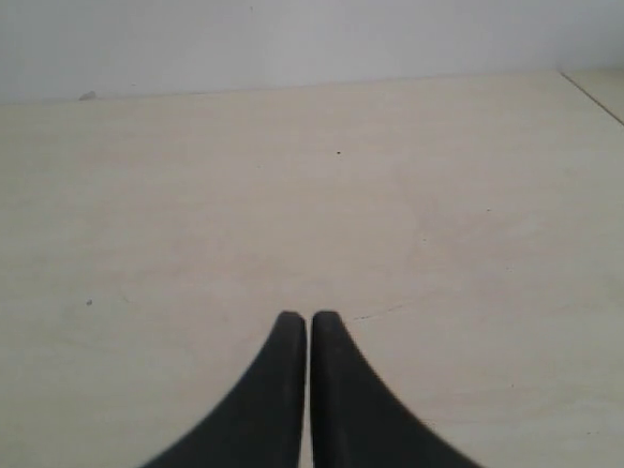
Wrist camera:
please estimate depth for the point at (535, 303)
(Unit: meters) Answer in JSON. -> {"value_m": 0.324}
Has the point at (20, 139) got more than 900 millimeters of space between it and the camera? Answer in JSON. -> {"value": false}
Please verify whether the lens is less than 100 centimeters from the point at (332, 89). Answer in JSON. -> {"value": true}
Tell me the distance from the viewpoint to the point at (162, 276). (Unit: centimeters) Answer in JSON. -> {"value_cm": 36.3}
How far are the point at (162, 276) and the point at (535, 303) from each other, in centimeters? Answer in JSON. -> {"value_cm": 24.1}
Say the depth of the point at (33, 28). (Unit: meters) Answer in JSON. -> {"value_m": 0.572}
